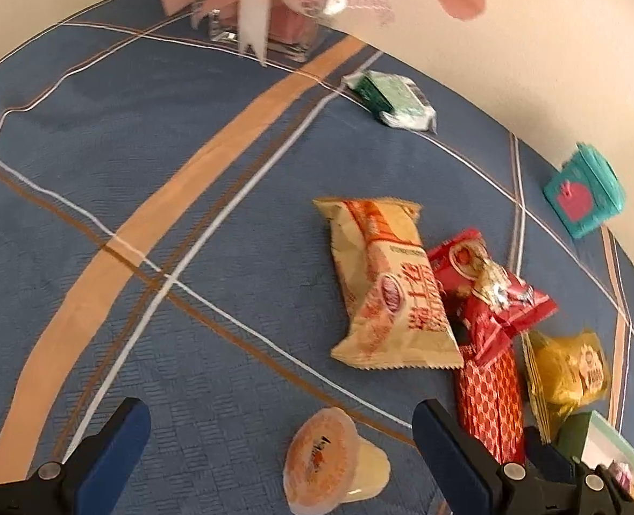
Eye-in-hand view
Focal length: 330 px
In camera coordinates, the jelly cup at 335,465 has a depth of 107 millimeters.
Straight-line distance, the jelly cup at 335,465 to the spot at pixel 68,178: 221 millimeters.
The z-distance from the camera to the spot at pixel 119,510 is 94 millimeters.
